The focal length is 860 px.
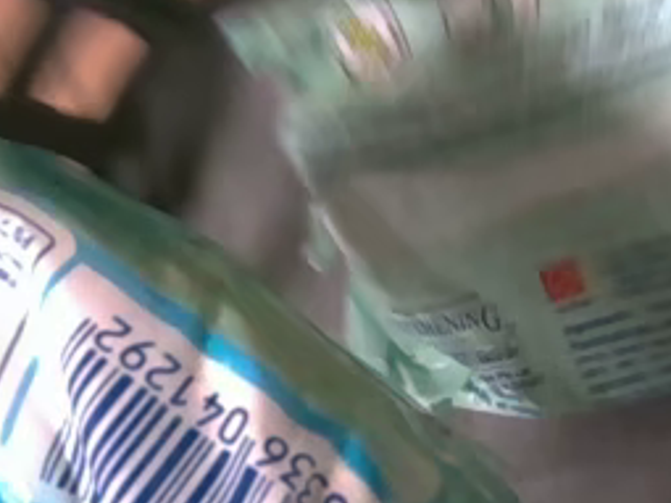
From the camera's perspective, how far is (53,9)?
133 millimetres

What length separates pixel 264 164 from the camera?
0.162 meters

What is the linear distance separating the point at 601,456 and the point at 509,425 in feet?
0.055

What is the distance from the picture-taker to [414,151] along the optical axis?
11.9 centimetres

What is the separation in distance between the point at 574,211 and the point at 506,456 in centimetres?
5.6

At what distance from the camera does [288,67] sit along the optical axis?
0.128 m

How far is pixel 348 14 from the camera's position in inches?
4.79

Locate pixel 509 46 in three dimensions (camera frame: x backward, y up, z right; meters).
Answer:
(-0.113, 0.027, 0.023)

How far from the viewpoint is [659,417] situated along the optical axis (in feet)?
0.454

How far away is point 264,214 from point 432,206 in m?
0.052

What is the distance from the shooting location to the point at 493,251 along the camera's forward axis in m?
0.117

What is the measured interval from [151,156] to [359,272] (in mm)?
56

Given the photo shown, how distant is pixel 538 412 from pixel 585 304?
24 millimetres

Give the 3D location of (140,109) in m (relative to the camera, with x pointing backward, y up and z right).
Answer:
(-0.160, 0.025, -0.035)

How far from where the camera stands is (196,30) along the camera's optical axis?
152mm

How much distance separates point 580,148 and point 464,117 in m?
0.016

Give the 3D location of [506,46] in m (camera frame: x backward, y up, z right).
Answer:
(-0.113, 0.027, 0.023)

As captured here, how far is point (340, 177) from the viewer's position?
124 mm
